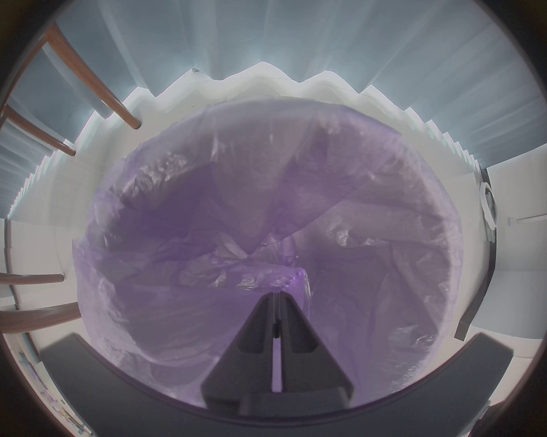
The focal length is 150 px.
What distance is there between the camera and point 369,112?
1.260 ft

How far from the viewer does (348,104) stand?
1.246 feet

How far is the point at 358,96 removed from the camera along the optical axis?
0.392 m

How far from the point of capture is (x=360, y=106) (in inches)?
15.13

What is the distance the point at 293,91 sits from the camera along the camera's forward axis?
14.38 inches

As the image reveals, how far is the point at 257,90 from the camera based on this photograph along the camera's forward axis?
355mm

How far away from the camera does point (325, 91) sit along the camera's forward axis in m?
0.378

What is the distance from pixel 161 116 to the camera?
1.049 feet

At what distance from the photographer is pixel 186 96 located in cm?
33.5
